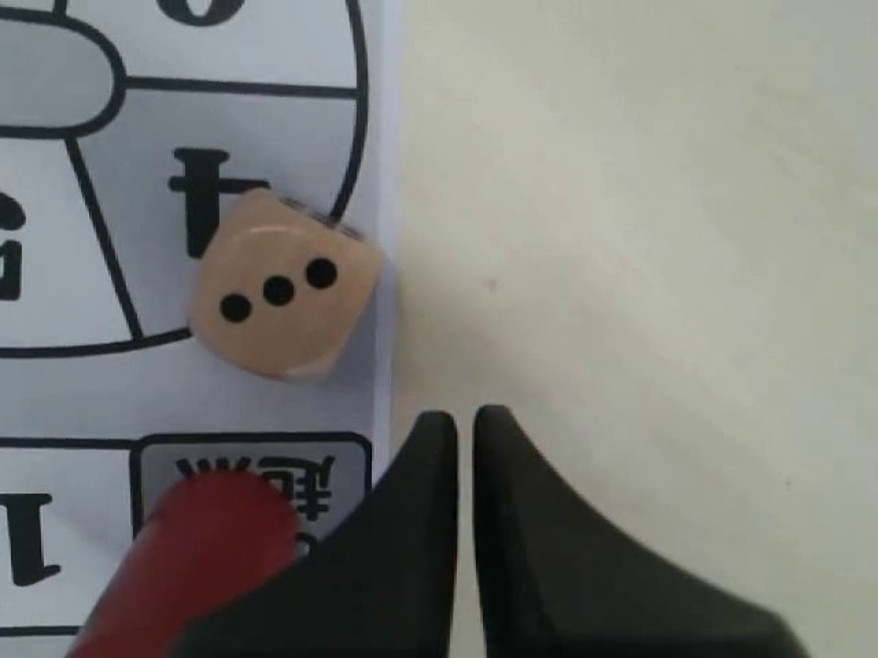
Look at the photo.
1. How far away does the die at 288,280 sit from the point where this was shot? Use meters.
Approximately 0.12 meters.
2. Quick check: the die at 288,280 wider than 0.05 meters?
Nope.
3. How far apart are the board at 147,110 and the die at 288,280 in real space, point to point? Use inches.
Approximately 2 inches.
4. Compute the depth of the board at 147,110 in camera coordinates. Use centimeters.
Approximately 14 centimeters.
